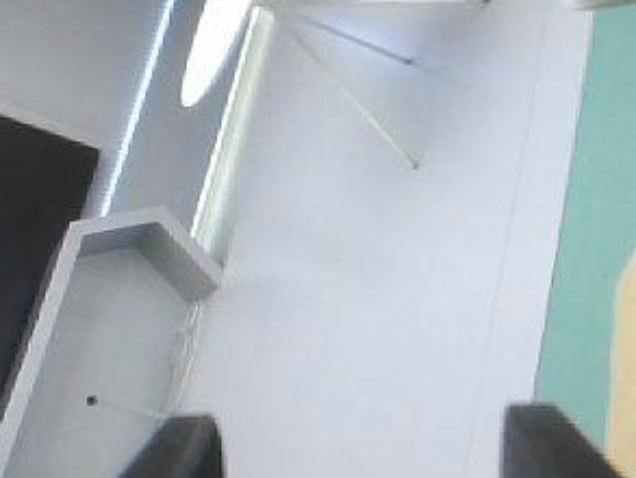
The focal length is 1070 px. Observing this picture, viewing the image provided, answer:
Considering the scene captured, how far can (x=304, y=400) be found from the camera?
345.0 centimetres

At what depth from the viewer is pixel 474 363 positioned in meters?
2.559

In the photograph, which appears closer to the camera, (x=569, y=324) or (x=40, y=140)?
(x=569, y=324)

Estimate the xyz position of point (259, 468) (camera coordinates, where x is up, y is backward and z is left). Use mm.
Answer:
(-769, -3644, 196)

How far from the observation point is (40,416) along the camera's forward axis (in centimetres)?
478.0

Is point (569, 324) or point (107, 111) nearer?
point (569, 324)

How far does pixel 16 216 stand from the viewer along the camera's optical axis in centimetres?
513.2

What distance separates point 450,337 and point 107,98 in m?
3.313

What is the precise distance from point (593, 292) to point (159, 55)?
5.198 meters

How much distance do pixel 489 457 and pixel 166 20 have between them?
390.4 cm

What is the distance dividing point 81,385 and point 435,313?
248.6 centimetres

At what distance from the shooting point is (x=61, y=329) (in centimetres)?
489.9

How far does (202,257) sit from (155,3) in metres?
1.581

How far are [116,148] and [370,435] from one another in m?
2.970

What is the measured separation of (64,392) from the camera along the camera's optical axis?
483.1cm

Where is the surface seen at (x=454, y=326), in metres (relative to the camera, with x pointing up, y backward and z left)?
(-0.222, -2.710, -0.346)

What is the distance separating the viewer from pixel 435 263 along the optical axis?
2.927 meters

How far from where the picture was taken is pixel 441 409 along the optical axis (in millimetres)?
2619

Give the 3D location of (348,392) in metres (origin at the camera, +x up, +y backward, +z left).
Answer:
(-0.450, -3.166, -0.090)

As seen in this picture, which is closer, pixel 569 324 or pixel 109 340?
pixel 569 324

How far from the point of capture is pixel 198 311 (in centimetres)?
501.5
